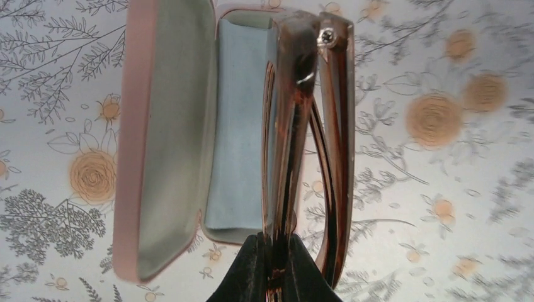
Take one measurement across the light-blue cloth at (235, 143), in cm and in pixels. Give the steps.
Real span ≈ 15.0 cm
Endpoints: (233, 228), (239, 25)
Span in pixels = √((239 − 233)² + (228 − 25)²) = 203 px
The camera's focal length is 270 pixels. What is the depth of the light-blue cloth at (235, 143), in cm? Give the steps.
Depth = focal length × real span ÷ span in pixels = 270 × 15.0 ÷ 203 = 20.0 cm
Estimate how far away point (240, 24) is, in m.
0.194
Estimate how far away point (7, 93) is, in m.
0.208
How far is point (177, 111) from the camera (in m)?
0.153
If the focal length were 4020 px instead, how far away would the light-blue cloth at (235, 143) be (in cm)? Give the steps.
Depth = focal length × real span ÷ span in pixels = 4020 × 15.0 ÷ 203 = 297.0 cm
